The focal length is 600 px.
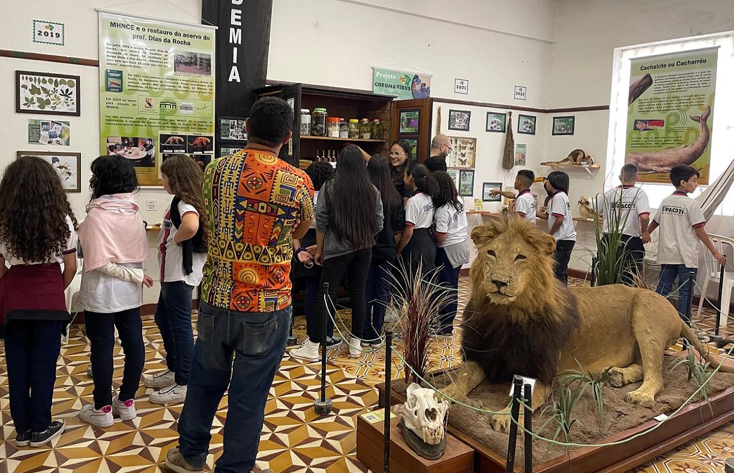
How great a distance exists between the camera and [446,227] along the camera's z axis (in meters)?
5.05

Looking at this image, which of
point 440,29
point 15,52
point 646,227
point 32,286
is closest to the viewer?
point 32,286

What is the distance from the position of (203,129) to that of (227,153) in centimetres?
34

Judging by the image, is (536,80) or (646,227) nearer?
(646,227)

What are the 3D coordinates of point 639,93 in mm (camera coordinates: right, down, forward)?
(3574, -1877, 7805)

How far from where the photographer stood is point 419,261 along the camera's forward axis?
5060 mm

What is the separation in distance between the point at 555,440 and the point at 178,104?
459 cm

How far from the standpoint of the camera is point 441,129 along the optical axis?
774cm

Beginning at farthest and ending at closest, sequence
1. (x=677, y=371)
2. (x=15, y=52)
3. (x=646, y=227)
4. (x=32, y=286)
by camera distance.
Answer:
(x=646, y=227) → (x=15, y=52) → (x=677, y=371) → (x=32, y=286)

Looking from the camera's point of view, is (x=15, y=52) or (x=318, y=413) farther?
(x=15, y=52)

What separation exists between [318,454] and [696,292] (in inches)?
219

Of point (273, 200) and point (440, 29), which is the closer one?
point (273, 200)

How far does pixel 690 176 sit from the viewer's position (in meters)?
5.27

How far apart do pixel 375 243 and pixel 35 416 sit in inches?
102

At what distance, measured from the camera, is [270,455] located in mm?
3164

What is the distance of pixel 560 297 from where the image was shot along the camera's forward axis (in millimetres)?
3025

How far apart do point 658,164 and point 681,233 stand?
269 cm

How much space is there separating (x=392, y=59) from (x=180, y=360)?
4.72 m

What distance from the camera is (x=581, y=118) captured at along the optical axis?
832 cm

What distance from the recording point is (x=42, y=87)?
5.10 m

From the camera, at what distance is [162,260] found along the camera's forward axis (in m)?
3.58

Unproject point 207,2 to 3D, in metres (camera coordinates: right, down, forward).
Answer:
(-1.52, -2.24, 5.71)

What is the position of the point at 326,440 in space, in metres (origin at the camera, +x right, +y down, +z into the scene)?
(-0.23, 1.15, 3.36)
